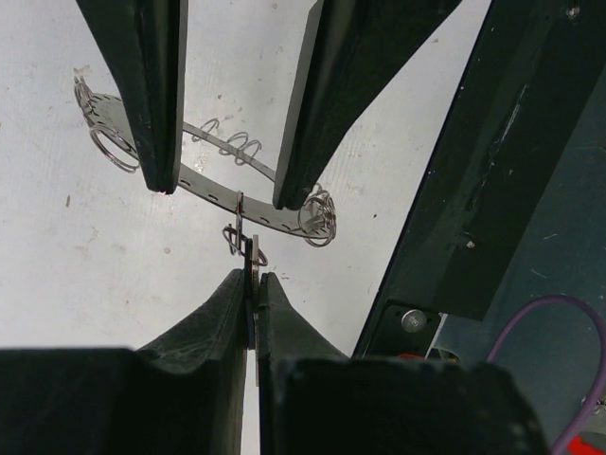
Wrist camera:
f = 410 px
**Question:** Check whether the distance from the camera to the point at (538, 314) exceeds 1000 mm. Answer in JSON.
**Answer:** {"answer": false}

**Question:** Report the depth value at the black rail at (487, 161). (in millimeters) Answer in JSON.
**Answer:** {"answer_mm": 445}

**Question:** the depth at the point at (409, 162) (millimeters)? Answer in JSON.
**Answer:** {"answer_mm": 435}

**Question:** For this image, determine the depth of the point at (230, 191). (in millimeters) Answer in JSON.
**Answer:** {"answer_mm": 415}

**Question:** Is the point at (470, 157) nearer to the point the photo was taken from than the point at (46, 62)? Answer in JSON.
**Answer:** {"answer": false}

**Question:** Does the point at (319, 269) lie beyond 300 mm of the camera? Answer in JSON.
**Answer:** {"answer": true}

